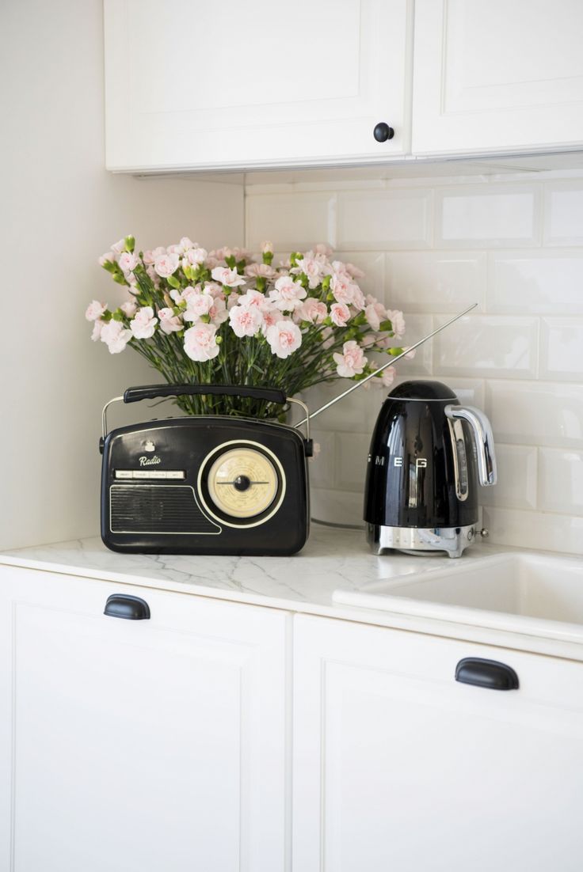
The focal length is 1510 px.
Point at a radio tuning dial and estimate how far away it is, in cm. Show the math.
Position in the image: (242, 482)
Opposite edges: (207, 480), (279, 484)
Span in the image = √((279 - 207)² + (484 - 480)²) = 72 px
Actual span ≈ 10.0 cm
Distance from the camera = focal length · actual span / span in the image = 1510 · 10.0 / 72 = 209.7 cm
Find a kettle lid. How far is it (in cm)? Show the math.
Position in the image: (423, 391)
Opposite edges: (391, 391), (455, 394)
Span in the image = √((455 - 391)² + (394 - 391)²) = 64 px
Actual span ≈ 9.0 cm
Distance from the camera = focal length · actual span / span in the image = 1510 · 9.0 / 64 = 212.3 cm
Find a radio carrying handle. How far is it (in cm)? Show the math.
Position in the image: (203, 390)
Opposite edges: (109, 400), (306, 405)
Span in the image = √((306 - 109)² + (405 - 400)²) = 197 px
Actual span ≈ 28.1 cm
Distance from the camera = focal length · actual span / span in the image = 1510 · 28.1 / 197 = 215.4 cm
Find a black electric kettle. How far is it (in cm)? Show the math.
Position in the image: (427, 470)
Opposite edges: (417, 552), (437, 383)
Span in the image = √((437 - 417)² + (552 - 383)²) = 170 px
Actual span ≈ 23.9 cm
Distance from the camera = focal length · actual span / span in the image = 1510 · 23.9 / 170 = 212.3 cm
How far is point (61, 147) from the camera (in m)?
2.19
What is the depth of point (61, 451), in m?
2.24
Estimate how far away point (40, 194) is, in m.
2.17
